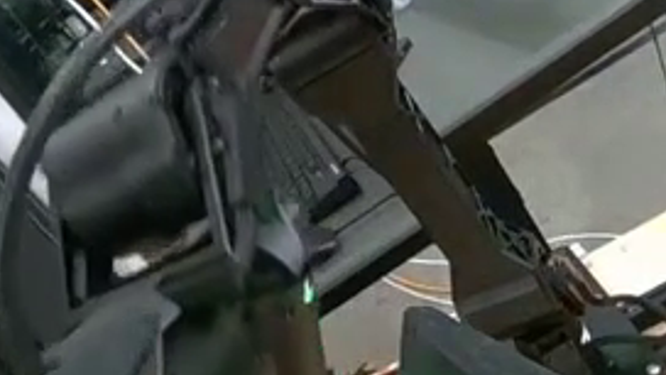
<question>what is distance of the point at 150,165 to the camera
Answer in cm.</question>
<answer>roughly 26.4cm</answer>
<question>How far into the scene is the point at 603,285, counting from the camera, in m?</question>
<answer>roughly 0.789m</answer>
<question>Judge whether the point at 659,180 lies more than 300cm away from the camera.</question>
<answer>no</answer>
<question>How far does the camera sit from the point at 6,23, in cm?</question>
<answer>roughly 349.9cm</answer>
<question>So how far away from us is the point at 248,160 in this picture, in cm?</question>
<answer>roughly 26.7cm</answer>
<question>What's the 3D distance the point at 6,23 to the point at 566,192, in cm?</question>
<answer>roughly 253.6cm</answer>
